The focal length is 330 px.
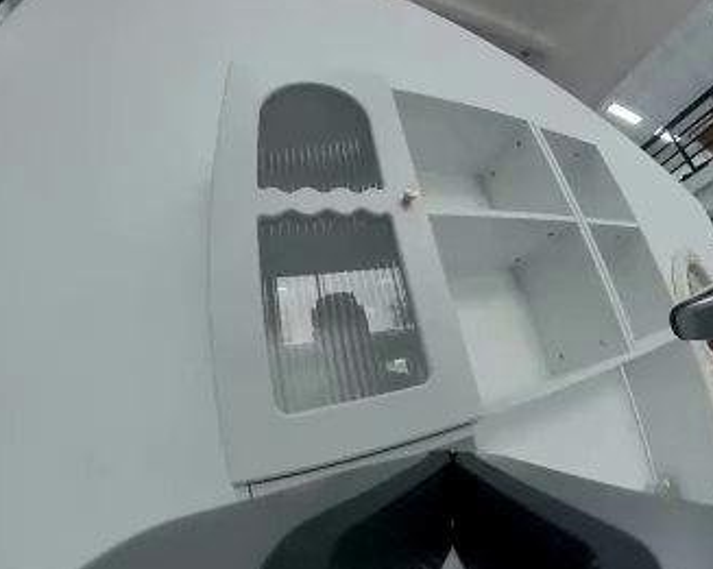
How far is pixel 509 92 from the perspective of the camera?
4.032 ft

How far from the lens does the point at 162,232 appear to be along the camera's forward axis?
627 millimetres

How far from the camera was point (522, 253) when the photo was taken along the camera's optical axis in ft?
2.344

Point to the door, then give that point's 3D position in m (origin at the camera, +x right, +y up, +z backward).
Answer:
(323, 295), at (-0.040, -0.013, -0.408)

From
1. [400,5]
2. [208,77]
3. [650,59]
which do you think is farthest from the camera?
[650,59]

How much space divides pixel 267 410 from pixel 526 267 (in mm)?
693

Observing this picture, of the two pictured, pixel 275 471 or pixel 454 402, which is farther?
pixel 454 402

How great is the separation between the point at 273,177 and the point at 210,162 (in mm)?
355

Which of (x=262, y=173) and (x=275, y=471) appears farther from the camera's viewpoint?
(x=262, y=173)

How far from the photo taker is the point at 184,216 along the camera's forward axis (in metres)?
0.648

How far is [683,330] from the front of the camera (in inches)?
5.66

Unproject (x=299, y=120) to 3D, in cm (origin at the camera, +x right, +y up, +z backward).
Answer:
(-9.8, 25.8, -51.1)

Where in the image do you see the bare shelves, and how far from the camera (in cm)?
(509, 271), 78.5 cm

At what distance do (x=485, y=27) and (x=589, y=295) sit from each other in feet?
16.678

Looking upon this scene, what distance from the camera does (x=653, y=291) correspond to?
0.629 meters

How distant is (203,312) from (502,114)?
0.764 m

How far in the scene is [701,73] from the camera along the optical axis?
283.9 cm

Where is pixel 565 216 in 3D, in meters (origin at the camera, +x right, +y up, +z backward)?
(0.431, 0.151, -0.592)

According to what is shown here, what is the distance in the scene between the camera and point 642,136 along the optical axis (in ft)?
12.379
